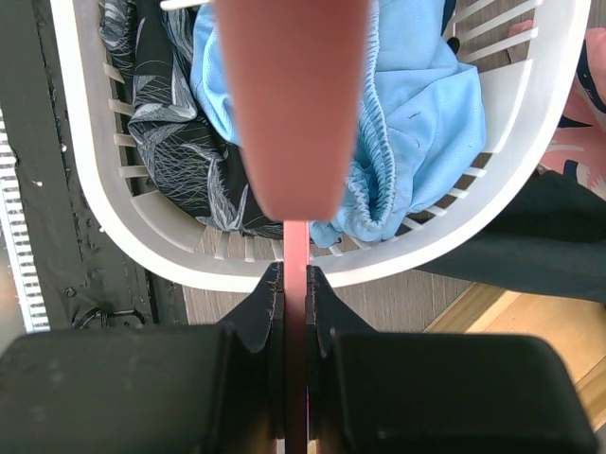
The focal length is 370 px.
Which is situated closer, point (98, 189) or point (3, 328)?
point (98, 189)

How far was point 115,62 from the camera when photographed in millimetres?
242

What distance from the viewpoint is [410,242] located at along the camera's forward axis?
10.65 inches

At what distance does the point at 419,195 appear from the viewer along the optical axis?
0.28 m

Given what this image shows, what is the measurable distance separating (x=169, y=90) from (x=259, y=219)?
0.11m

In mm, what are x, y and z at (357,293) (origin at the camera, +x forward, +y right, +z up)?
(432, 62, -78)

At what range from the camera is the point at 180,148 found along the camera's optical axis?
267mm

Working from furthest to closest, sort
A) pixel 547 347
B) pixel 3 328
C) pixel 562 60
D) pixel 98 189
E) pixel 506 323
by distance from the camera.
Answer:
pixel 506 323 > pixel 3 328 > pixel 562 60 > pixel 98 189 > pixel 547 347

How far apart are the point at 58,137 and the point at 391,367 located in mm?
416

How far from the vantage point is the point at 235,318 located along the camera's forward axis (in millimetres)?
88

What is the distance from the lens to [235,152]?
0.28 metres

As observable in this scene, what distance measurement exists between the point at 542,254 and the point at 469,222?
57mm

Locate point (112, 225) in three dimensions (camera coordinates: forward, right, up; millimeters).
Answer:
(223, -116, 1)

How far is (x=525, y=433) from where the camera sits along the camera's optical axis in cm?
2.9

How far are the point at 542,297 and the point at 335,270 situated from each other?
1.148ft

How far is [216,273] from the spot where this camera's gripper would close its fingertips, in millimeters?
104

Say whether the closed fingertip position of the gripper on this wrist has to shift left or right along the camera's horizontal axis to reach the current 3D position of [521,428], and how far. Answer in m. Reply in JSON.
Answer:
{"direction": "right", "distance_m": 0.020}

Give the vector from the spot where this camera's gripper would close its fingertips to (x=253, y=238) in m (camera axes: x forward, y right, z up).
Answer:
(0.152, -0.039, 0.008)

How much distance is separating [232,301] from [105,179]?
0.23 meters

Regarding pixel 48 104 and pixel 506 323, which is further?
pixel 506 323

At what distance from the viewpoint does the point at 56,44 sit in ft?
1.12

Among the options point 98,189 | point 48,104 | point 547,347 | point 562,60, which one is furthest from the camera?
point 48,104

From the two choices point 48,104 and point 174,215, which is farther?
point 48,104

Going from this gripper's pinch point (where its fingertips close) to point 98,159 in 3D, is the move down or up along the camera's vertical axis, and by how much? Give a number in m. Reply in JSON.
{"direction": "up", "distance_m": 0.058}

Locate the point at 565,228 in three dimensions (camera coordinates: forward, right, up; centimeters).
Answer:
(36.6, 26.1, -0.2)

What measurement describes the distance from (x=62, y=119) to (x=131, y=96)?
0.482 ft

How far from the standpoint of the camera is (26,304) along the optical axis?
1.244ft
